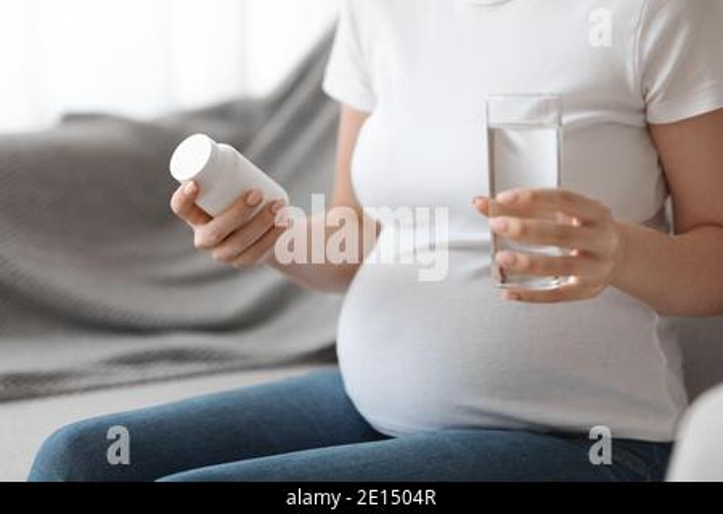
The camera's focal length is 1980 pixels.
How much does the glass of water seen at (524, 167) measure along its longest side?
around 0.14 m
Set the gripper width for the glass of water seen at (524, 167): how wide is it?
around 0.05 m
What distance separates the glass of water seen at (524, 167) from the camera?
around 1.47 m
